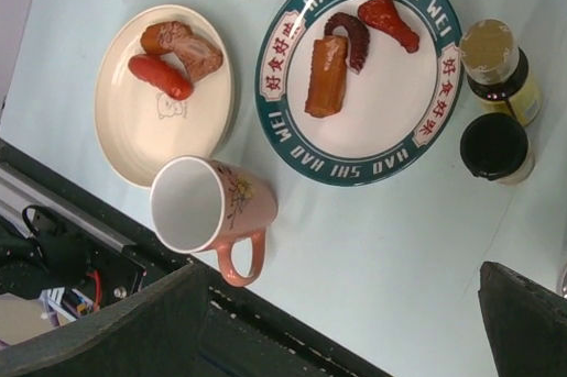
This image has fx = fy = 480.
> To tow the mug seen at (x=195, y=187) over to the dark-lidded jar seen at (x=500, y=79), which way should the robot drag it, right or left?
Right
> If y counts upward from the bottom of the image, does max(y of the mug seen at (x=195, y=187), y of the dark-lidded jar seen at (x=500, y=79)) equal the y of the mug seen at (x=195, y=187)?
No
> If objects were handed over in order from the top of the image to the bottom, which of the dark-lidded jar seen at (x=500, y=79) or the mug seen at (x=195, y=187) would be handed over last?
The mug
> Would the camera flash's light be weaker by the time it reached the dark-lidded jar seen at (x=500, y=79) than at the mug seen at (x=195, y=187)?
No
